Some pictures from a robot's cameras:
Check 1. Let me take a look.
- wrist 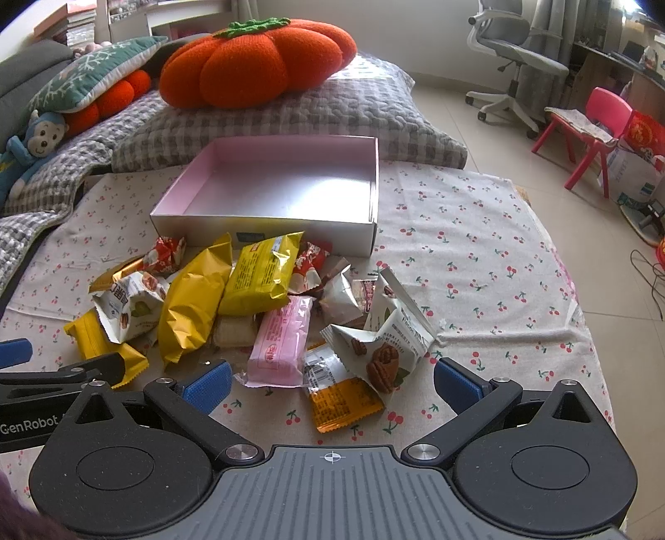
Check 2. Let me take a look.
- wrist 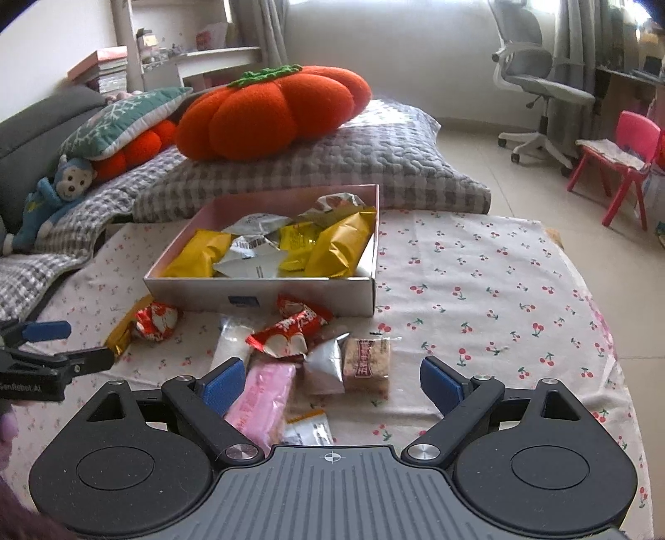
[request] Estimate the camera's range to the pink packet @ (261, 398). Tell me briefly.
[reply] 20.0 centimetres from the camera.
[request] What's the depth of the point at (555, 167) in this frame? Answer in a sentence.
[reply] The point at (555, 167) sits about 134.9 centimetres away.
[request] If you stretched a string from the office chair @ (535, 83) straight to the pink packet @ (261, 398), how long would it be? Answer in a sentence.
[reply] The distance is about 176.7 centimetres.
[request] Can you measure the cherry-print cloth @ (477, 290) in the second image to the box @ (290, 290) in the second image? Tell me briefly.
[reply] Best guess: 18.9 centimetres.
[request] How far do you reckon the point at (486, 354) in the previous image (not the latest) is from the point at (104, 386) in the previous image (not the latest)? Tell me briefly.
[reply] roughly 27.4 centimetres
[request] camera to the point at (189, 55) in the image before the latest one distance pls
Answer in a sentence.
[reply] It's about 37.3 centimetres away.
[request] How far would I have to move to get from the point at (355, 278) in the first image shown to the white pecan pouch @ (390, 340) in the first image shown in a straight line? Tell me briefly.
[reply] Around 11.0 centimetres, point to point.
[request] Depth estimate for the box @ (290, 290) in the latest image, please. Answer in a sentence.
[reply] It's about 27.6 centimetres away.
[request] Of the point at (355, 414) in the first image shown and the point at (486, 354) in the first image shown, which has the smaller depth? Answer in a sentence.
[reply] It looks like the point at (355, 414) in the first image shown is nearer.
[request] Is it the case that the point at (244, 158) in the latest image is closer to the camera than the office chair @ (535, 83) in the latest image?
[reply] Yes.
